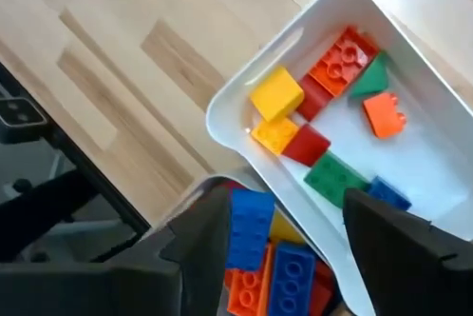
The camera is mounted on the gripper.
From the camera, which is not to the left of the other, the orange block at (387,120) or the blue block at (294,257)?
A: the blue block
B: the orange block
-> B: the orange block
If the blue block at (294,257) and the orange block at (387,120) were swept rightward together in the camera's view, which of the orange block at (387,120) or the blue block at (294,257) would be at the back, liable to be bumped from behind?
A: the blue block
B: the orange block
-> A: the blue block
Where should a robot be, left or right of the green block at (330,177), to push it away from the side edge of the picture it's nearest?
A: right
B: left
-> A: right
